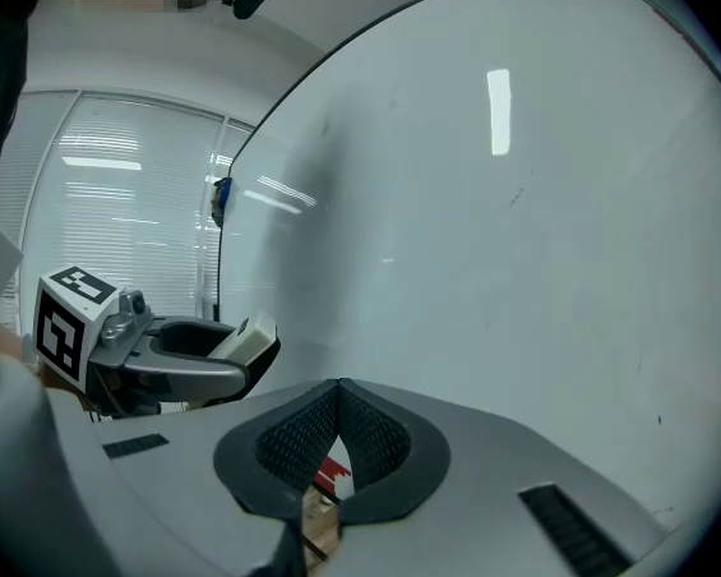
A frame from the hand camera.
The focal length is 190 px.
The spot at <456, 208> appears at a camera distance of 6 inches.
The nearer to the camera, of the spot at <272, 418> and the spot at <402, 125>, is the spot at <272, 418>.
Between the spot at <470, 178> and the spot at <198, 375>, the nearer to the camera turns out to be the spot at <198, 375>.
Taking depth into account, the spot at <456, 208> and the spot at <317, 244> are 7 inches apart.
The spot at <271, 123> has a depth from the camera of 16 inches.
The distance separating the spot at <272, 418> and the spot at <271, 123> is roughly 26 inches.
The real-world distance between the spot at <402, 125> and the spot at <470, 178> is approximately 4 inches.
By my estimate, the spot at <317, 244> is 10 inches from the camera.
